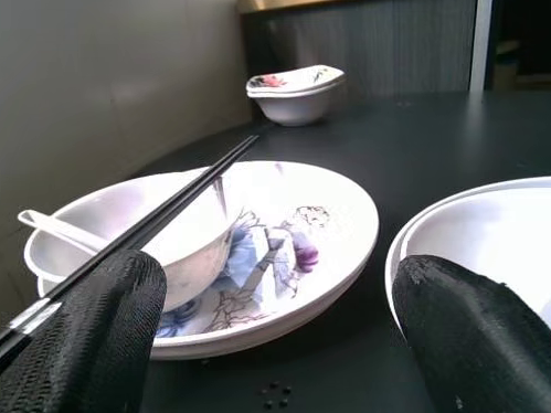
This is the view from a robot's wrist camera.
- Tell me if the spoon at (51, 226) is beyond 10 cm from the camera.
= yes
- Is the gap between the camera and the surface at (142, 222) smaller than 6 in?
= no
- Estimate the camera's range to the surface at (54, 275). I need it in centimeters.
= 22.4
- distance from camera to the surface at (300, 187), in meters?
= 0.360
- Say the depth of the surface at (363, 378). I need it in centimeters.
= 21.3
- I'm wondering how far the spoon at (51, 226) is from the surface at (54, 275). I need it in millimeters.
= 54
